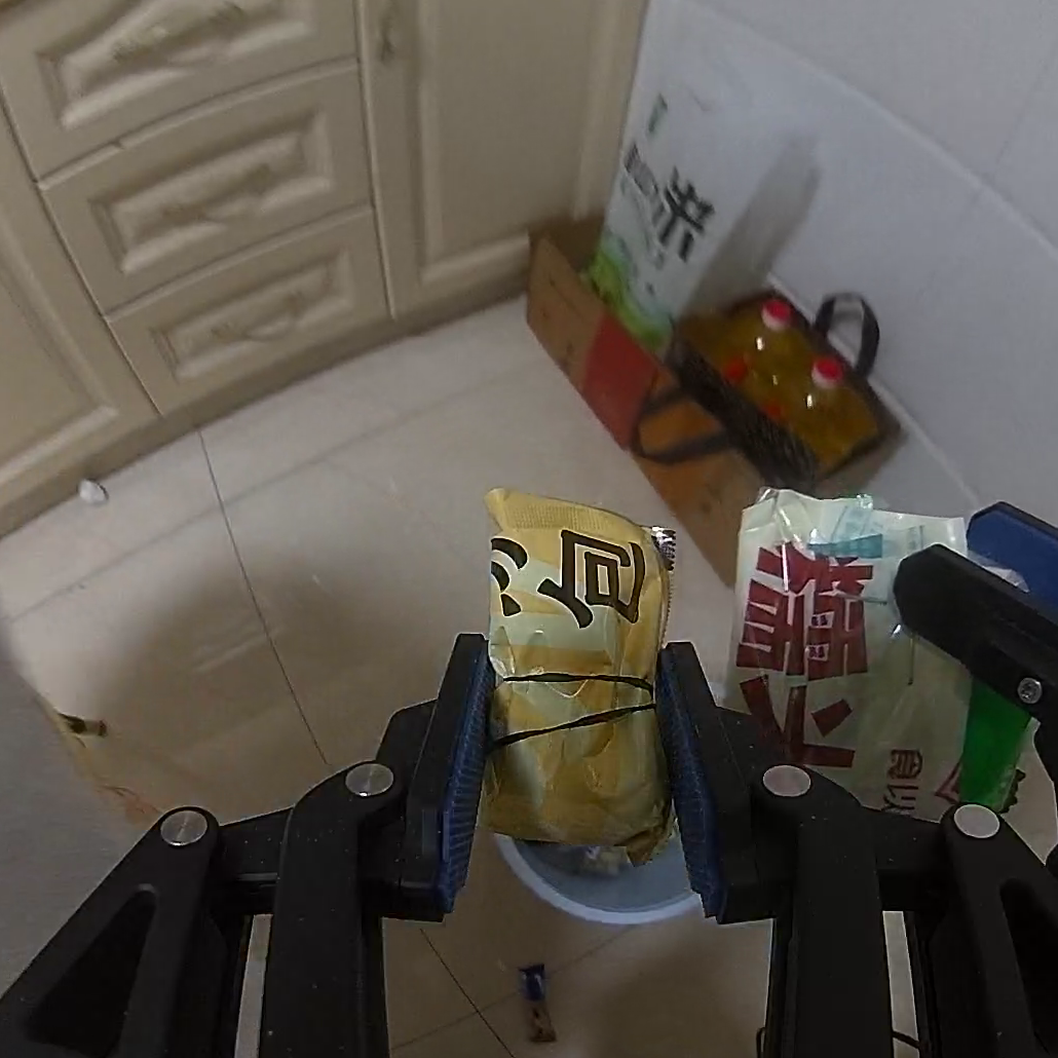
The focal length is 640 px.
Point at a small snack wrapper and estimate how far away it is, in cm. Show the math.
Location: (577, 577)
Opposite edges: (495, 674), (654, 677)
Size in pixels = √((654 − 495)² + (677 − 674)²) = 159 px
True size ≈ 2.7 cm
Depth = focal length × true size / size in pixels = 640 × 2.7 / 159 = 10.9 cm
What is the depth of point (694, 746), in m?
0.084
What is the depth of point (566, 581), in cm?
10.9
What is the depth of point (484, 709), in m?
0.097
